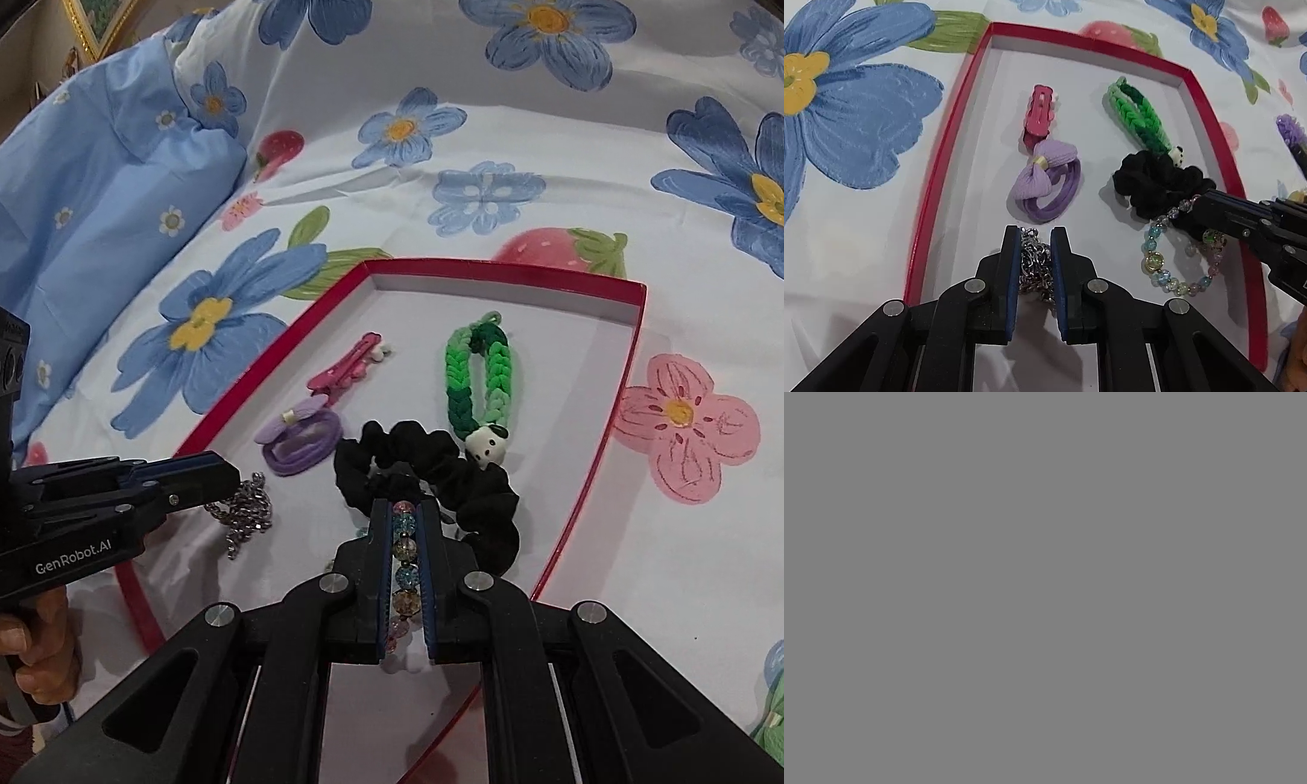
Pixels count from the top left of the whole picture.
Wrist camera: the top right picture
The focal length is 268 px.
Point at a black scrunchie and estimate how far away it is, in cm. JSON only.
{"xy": [1155, 184], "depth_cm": 15.3}
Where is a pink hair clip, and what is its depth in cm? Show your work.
Pixel: (1040, 115)
Edge pixels: (1025, 115), (1051, 121)
Apparent size = √((1051 - 1025)² + (121 - 115)²) = 27 px
True size ≈ 1.9 cm
Depth = focal length · true size / apparent size = 268 · 1.9 / 27 = 18.9 cm
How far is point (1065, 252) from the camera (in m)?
0.10
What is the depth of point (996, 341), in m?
0.07
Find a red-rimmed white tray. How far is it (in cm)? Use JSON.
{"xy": [943, 159], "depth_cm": 14.1}
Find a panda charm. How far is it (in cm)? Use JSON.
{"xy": [1137, 115], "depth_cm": 19.6}
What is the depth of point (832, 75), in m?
0.16
